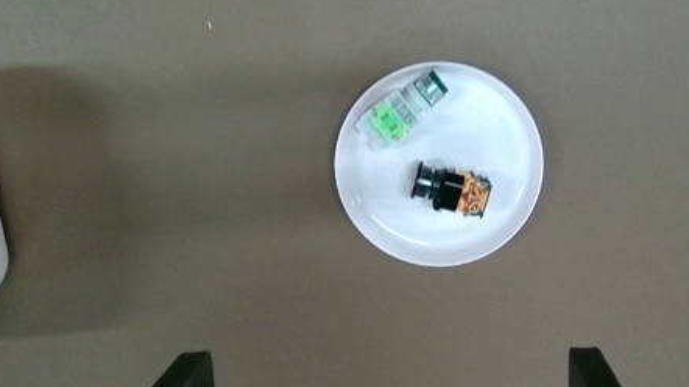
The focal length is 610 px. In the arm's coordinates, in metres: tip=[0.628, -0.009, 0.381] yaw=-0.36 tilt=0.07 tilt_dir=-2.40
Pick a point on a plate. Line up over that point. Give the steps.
Plate: pixel (480, 130)
Going straight down, the gripper lands at: (427, 132)
Offset right in the image: about 0.048 m
Offset up in the image: about 0.002 m
Image right, in the arm's axes = (cos(yaw), sin(yaw)) = (cos(-0.36), sin(-0.36)) = (0.936, -0.352)
Image up, in the arm's axes = (-sin(yaw), cos(yaw)) = (0.352, 0.936)
Move = offset right * image right + offset up * image up = 0.048 * (0.936, -0.352) + 0.002 * (0.352, 0.936) = (0.046, -0.015) m
Target = tip + move = (0.628, -0.009) + (0.046, -0.015) = (0.674, -0.024) m
Length of the move = sqrt(0.046^2 + (-0.015)^2) = 0.048 m
Lined up before the move (within 0.02 m)? 0.048 >= 0.02, so no
